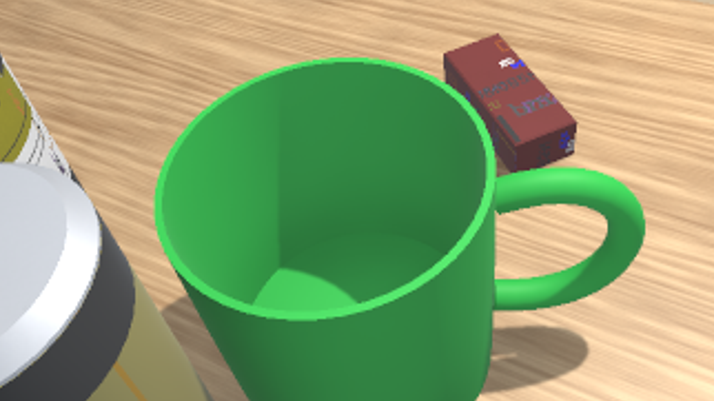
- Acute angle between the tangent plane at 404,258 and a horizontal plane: 0°
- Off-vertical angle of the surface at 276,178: 1°
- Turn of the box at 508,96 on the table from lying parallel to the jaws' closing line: 68°
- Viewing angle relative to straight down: 40°
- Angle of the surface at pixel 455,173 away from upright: 0°
